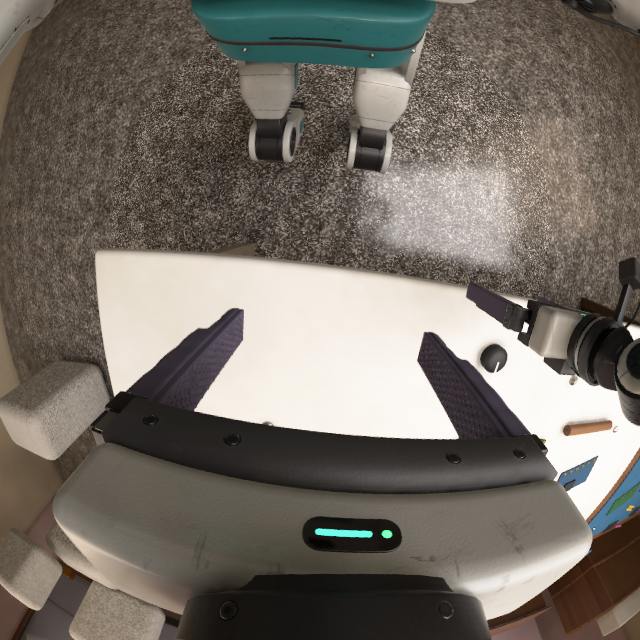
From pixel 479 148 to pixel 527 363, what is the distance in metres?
0.992

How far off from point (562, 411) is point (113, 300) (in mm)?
1024

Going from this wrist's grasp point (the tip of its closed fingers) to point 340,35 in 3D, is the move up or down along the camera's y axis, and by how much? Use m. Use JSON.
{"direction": "up", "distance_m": 0.317}

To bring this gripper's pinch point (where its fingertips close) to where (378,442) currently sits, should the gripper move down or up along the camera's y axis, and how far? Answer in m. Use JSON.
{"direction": "down", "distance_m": 0.022}

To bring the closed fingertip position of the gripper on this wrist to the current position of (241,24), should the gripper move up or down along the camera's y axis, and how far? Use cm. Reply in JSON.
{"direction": "up", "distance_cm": 32.5}

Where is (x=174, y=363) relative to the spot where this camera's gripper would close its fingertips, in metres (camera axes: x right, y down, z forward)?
(-0.073, 0.008, -0.090)

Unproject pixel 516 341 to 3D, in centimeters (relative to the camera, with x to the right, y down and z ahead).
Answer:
(37.0, 4.1, 47.2)

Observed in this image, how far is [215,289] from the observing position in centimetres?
46.2

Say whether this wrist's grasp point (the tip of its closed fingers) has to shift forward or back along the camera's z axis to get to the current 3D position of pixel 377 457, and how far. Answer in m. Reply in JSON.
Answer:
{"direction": "back", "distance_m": 0.140}

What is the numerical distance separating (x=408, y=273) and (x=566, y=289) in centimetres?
91.0

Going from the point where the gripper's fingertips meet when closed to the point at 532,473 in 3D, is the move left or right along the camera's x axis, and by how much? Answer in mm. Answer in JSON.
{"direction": "right", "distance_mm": 50}

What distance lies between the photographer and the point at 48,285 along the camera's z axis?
4.092 feet

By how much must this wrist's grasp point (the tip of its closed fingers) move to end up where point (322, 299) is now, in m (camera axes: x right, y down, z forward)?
(-0.005, -0.043, 0.254)

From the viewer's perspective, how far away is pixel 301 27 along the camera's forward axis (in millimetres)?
201

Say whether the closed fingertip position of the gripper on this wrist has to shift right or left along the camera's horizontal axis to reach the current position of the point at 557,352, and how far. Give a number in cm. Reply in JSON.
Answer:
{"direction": "right", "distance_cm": 22.6}

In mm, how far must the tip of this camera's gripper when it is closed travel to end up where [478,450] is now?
144

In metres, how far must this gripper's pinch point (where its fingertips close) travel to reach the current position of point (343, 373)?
0.306

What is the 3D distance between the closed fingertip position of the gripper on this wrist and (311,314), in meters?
0.264

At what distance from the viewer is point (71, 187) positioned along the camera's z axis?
1.068m

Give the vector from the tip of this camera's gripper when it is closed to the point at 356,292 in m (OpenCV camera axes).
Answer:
(0.047, -0.054, 0.248)
